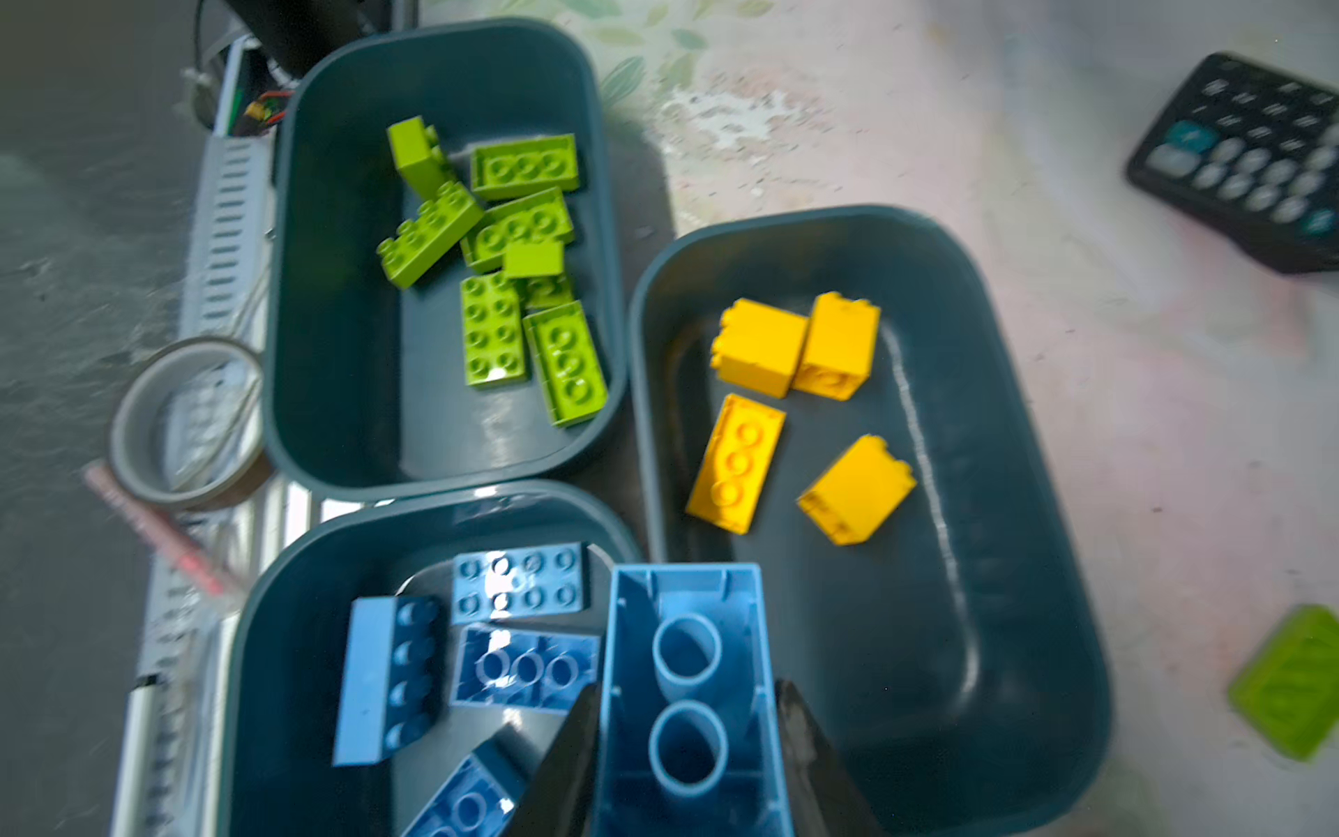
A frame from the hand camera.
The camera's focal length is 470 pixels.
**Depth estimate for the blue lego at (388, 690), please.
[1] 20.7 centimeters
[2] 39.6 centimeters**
1

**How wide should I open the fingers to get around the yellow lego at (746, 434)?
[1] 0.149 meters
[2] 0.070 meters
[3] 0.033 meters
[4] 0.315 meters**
3

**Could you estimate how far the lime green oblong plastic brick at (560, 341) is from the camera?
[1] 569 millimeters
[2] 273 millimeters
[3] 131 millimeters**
2

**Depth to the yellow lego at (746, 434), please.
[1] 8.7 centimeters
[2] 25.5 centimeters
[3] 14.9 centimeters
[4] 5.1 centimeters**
2

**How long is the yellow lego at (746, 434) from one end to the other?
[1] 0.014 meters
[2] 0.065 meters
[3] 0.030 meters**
2

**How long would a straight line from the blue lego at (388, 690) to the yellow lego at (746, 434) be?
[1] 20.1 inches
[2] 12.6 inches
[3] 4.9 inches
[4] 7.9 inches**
4

